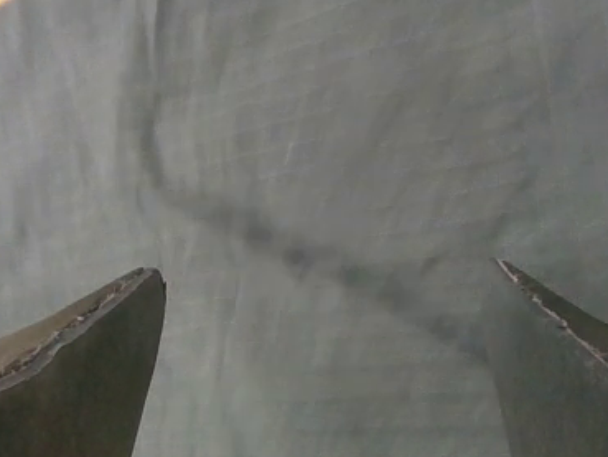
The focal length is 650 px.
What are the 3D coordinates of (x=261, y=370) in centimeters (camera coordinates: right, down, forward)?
(-1.8, 6.2, 29.0)

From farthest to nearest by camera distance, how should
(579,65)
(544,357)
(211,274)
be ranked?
(211,274), (579,65), (544,357)

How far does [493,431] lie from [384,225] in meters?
0.086

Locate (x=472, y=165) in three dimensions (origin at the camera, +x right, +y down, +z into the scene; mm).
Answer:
(62, -23, 237)

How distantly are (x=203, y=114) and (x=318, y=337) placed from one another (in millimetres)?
124

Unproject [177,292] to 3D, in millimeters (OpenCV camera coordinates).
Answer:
(-60, 30, 318)

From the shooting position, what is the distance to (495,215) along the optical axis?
230 mm

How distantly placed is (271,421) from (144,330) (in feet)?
0.535

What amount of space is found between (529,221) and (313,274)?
0.091m

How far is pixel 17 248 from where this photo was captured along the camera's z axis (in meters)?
0.394

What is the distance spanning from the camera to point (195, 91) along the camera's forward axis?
32.5cm

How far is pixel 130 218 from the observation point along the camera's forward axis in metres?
0.338

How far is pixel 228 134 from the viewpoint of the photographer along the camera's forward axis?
309mm

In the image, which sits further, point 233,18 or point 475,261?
point 233,18

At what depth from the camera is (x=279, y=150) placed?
0.288 meters

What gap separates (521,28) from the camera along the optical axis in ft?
0.763

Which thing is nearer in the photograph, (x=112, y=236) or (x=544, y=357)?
(x=544, y=357)

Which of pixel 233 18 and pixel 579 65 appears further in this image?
pixel 233 18

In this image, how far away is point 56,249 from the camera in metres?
0.370

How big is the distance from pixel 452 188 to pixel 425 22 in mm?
68

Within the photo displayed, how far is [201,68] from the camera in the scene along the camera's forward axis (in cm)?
32.2

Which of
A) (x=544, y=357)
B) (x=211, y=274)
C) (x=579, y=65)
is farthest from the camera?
(x=211, y=274)

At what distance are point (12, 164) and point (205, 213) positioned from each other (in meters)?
0.168
